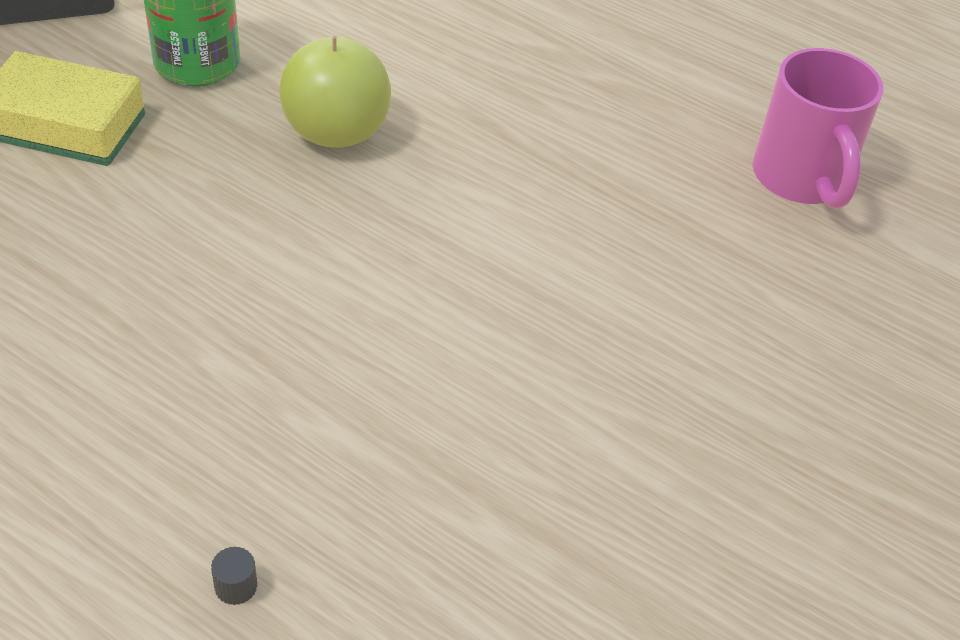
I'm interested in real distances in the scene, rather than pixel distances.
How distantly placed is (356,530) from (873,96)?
1.427 ft

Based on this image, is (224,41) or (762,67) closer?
(224,41)

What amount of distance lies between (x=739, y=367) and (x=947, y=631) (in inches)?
7.31

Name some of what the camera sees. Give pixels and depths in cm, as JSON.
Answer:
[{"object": "mug", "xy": [814, 132], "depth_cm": 80.0}, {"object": "cap", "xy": [234, 575], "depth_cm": 60.5}]

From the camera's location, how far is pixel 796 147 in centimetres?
81.3

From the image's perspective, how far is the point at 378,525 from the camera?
65.2 cm

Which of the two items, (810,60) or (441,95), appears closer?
(810,60)

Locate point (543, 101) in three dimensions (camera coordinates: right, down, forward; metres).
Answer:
(0.045, -0.154, 0.896)

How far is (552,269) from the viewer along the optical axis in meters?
0.785

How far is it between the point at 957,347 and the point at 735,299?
134 millimetres

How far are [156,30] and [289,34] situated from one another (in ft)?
0.368

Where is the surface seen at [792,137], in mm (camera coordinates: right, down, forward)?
(199, -116, 811)

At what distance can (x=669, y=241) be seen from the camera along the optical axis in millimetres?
808

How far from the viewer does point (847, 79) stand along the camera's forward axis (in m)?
0.835

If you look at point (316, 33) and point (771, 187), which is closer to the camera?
point (771, 187)

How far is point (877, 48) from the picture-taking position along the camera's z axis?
96.7cm

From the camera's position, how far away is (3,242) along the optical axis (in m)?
0.769

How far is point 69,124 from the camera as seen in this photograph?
0.801 metres
